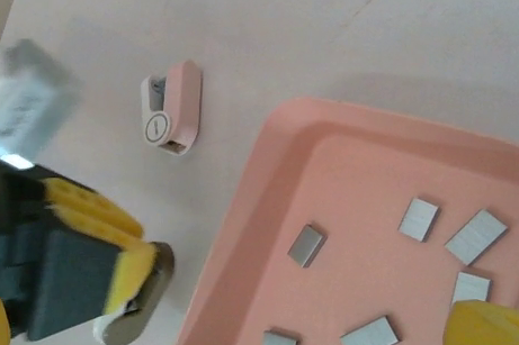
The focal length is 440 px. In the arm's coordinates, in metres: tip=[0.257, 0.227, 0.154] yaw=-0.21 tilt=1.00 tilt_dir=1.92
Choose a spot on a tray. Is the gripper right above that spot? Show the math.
Tray: at (368, 218)
Going straight down, the gripper lands at: (422, 316)
Error right in the image ≈ -0.020 m
Error up in the image ≈ 0.048 m
Image right, in the arm's axes = (cos(yaw), sin(yaw)) = (cos(-0.21), sin(-0.21)) = (0.978, -0.208)
Image up, in the arm's axes = (-sin(yaw), cos(yaw)) = (0.208, 0.978)
Move = error right · image right + error up · image up = -0.020 · (0.978, -0.208) + 0.048 · (0.208, 0.978) = (-0.010, 0.051) m
Goal = tip + move = (0.257, 0.227) + (-0.010, 0.051) = (0.247, 0.278) m
Length of the move = √((-0.010)² + 0.051²) = 0.052 m
Lined up (within 0.02 m)? 0.052 ≥ 0.02, so no
